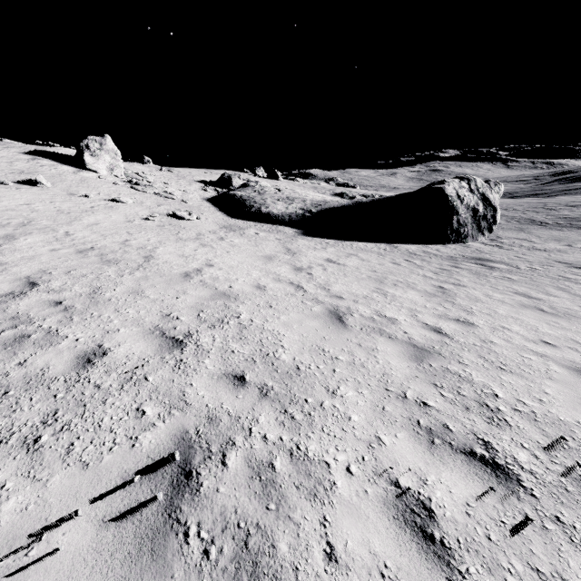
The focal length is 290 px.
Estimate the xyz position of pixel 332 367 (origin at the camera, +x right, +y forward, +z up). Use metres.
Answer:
(0.61, 4.16, -1.10)

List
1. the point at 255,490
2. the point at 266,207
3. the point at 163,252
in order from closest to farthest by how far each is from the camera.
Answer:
the point at 255,490 < the point at 163,252 < the point at 266,207

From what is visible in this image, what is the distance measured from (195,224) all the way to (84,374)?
14346 mm

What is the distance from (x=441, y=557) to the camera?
2.04 metres

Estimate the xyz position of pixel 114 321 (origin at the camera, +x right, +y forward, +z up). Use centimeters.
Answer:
(-298, 492, -53)

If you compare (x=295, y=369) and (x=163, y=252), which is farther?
(x=163, y=252)

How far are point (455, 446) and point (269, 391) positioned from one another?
2066 mm

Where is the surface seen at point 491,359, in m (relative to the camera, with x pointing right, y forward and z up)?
(3.30, 4.77, -1.12)

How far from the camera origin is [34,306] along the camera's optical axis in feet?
17.1

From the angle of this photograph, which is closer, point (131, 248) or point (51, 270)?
point (51, 270)

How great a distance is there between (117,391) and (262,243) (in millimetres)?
11294

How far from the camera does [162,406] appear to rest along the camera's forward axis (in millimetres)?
3191

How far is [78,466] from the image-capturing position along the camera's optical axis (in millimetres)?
2461

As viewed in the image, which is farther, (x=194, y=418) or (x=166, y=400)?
(x=166, y=400)

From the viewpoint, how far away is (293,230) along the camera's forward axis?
21.4m

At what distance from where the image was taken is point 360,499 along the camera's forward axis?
2381mm

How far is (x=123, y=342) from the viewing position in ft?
14.2

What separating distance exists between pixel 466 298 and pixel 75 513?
9.12 meters

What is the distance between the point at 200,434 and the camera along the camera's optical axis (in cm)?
287

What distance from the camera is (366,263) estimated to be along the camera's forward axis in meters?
12.3

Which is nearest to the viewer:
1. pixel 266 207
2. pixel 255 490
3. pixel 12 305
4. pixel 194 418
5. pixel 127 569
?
pixel 127 569

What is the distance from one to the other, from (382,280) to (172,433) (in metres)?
8.14

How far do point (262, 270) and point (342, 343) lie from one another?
4.84 m
